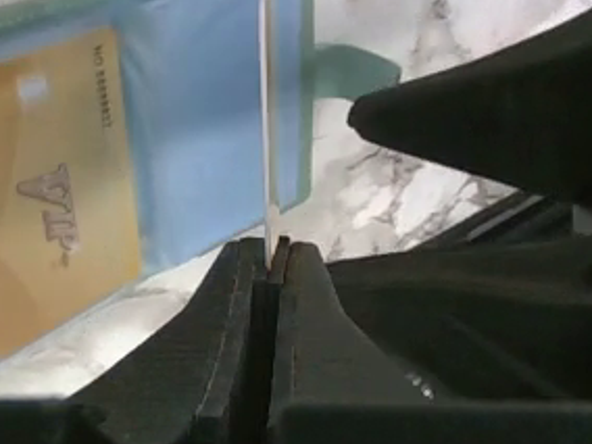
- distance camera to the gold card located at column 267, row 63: 27.1 cm
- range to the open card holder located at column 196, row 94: 25.8 cm
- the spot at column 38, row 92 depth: 21.5 cm
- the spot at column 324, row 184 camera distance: 34.1 cm
